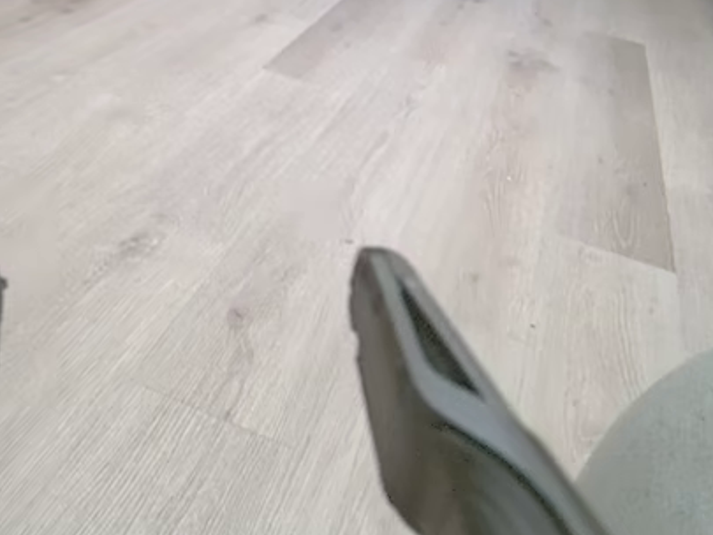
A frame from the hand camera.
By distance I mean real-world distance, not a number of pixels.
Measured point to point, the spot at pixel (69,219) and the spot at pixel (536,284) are 60.3 cm apart.
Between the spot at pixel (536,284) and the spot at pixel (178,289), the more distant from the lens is the spot at pixel (536,284).
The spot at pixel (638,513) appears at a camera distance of 46.9 cm.
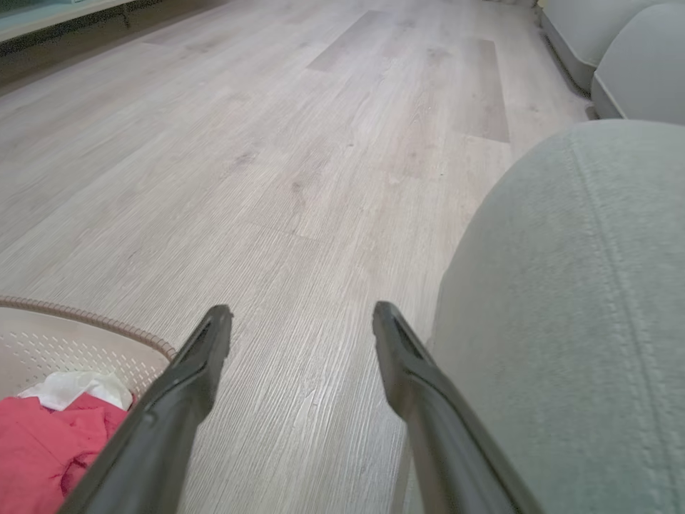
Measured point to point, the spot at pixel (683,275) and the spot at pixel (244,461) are 42.3 cm apart.
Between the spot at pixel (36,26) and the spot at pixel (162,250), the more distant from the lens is the spot at pixel (36,26).
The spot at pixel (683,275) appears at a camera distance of 17.8 cm.
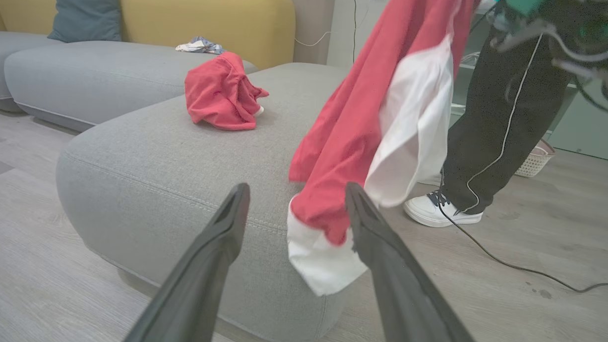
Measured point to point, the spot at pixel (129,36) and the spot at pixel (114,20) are 10.9 cm apart.
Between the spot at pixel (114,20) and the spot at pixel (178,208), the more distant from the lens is the spot at pixel (114,20).
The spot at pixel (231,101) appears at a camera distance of 42.6 cm.
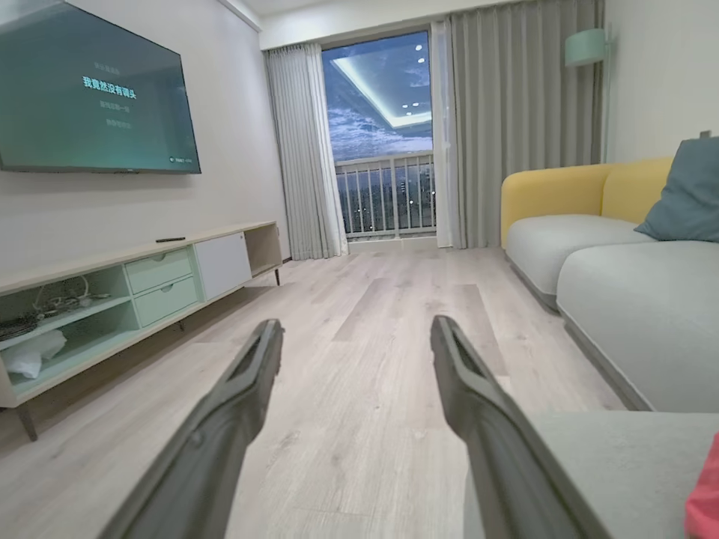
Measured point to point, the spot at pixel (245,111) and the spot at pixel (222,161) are 66.7 cm apart.
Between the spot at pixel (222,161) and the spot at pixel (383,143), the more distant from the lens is the spot at pixel (383,143).
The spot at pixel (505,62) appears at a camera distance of 321.7 cm.
